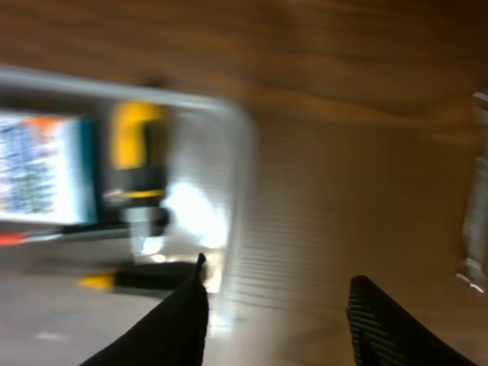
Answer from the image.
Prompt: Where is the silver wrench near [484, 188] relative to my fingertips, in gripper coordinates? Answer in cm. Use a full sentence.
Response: Using the gripper's own axes, the move from the fingertips to the silver wrench near [484, 188] is 17 centimeters right, 5 centimeters down and 17 centimeters forward.

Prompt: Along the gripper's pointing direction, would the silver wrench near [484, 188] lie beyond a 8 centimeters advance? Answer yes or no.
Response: Yes

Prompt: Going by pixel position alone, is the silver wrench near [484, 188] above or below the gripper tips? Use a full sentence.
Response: In the camera image, the silver wrench near [484, 188] is above the gripper tips.

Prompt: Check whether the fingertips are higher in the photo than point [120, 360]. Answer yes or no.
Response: Yes.

